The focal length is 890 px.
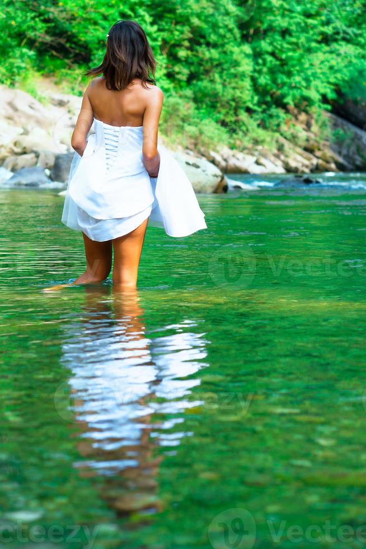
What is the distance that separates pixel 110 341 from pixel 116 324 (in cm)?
48

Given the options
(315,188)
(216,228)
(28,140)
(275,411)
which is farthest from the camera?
(28,140)

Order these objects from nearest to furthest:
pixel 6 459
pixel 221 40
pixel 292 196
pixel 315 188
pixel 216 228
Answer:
pixel 6 459 → pixel 216 228 → pixel 292 196 → pixel 315 188 → pixel 221 40

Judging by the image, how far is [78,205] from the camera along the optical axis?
19.7 feet

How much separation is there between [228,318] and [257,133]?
34.6m

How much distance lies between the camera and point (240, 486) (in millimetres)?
2375

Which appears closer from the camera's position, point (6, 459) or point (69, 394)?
point (6, 459)

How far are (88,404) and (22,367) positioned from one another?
660mm

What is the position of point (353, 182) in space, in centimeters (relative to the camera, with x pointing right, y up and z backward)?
(506, 273, -2653)

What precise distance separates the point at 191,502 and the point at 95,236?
3.91m

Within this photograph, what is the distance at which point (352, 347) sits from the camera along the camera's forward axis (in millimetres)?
4105

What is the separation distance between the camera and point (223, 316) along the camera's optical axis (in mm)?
5012

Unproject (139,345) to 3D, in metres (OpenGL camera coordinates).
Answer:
(-0.20, -0.33, -4.15)

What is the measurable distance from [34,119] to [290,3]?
17.5m

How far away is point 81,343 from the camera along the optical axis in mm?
4188

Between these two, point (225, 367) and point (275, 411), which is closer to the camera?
point (275, 411)

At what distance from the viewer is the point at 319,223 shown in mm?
11695

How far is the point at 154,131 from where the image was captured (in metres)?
5.77

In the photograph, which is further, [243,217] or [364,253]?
[243,217]

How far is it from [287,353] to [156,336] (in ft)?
2.35

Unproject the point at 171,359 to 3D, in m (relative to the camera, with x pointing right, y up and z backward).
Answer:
(-0.05, -0.37, -3.86)

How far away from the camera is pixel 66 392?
3285mm

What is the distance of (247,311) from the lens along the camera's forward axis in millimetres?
5172
